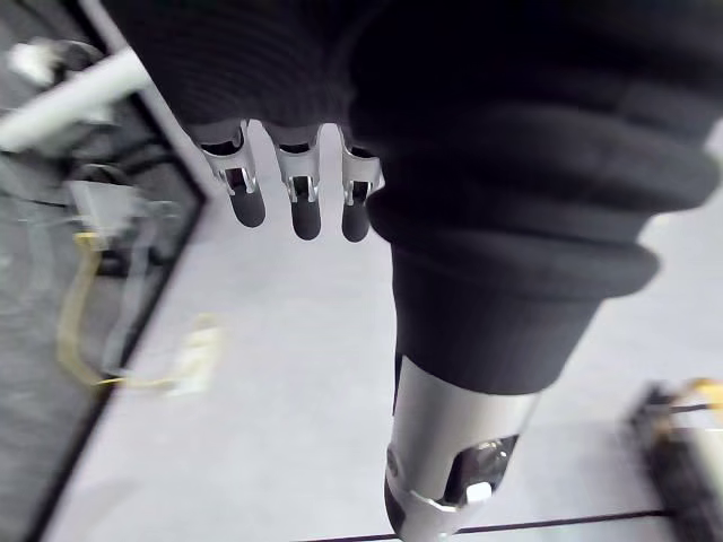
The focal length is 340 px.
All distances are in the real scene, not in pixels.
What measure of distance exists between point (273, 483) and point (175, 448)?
0.194 metres

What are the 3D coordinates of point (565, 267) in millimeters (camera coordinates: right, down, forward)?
(31, -2, 56)

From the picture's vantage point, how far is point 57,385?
0.710 metres

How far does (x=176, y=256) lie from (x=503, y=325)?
1.042m

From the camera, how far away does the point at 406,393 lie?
0.084 meters

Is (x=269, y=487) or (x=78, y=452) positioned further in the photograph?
(x=78, y=452)

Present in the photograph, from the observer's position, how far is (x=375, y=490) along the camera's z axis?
1.471ft

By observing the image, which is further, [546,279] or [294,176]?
[294,176]

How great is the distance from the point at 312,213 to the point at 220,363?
56.5cm

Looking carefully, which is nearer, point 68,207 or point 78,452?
point 78,452

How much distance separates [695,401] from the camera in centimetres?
33.0

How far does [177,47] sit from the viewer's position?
0.061 metres

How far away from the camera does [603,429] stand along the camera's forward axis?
0.429m

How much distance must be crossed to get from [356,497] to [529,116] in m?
0.504

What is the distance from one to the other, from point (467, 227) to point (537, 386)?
0.040 m

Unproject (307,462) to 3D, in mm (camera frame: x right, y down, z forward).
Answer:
(-92, 258, 494)

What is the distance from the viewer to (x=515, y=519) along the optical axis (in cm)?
39.4

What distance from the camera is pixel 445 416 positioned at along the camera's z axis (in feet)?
0.250

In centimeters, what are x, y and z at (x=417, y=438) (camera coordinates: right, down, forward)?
(1.1, 3.9, 8.5)

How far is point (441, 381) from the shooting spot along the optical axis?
0.238ft

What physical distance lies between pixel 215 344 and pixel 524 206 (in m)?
0.734

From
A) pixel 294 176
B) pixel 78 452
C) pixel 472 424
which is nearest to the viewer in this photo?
pixel 472 424

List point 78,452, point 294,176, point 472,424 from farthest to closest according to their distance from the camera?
1. point 78,452
2. point 294,176
3. point 472,424
